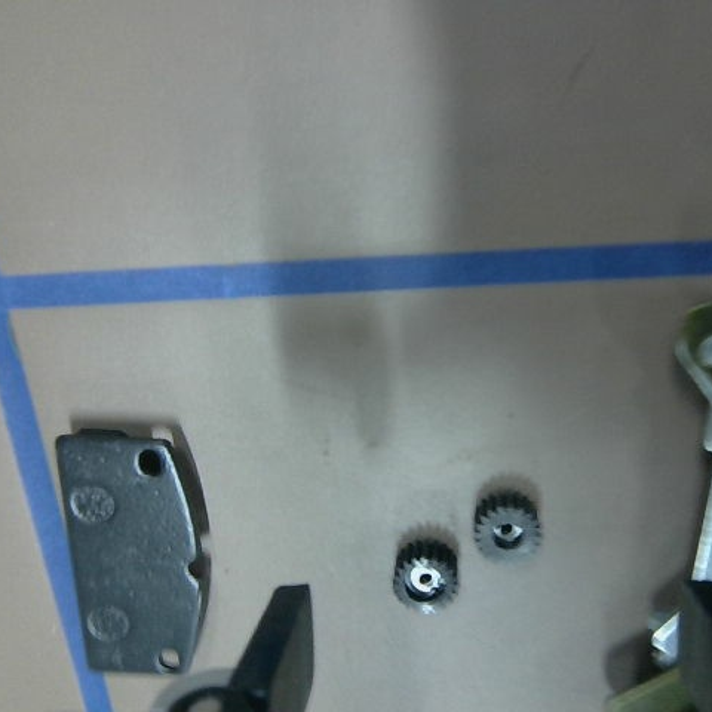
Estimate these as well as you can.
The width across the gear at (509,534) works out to 0.02 meters.
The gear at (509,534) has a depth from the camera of 0.22 meters.
